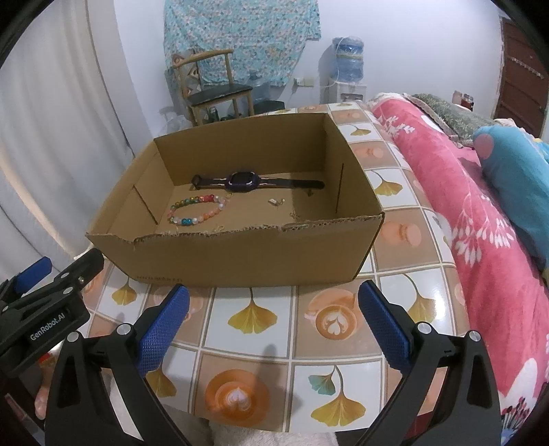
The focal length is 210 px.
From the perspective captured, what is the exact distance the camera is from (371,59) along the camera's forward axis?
1204 mm

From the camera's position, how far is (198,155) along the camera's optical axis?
0.33 meters

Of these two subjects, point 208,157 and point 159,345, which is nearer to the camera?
point 159,345

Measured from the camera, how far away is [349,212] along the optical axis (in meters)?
0.23

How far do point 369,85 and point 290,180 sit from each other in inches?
69.77

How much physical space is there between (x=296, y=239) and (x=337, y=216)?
14.6 centimetres

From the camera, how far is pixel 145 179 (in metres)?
0.28

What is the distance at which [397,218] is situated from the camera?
0.26 metres

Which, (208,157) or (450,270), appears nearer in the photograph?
(450,270)

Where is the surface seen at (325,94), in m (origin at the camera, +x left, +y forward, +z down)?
(-0.474, 1.575, -1.184)

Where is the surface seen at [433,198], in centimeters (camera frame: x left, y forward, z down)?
(-29.3, 29.9, -5.1)

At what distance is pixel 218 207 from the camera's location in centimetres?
31.5

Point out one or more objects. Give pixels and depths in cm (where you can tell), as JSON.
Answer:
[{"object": "pink blanket", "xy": [480, 213]}, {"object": "dark wristwatch", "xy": [244, 181], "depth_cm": 33.6}, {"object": "open cardboard box", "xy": [240, 257], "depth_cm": 17.9}, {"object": "blue pillow", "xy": [515, 178]}, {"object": "multicoloured bead bracelet", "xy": [197, 210]}]

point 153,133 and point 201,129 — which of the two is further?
point 153,133

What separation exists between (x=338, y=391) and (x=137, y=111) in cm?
182.3

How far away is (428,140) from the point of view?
0.35m

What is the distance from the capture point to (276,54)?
1.31 meters

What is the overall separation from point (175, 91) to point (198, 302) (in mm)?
2011
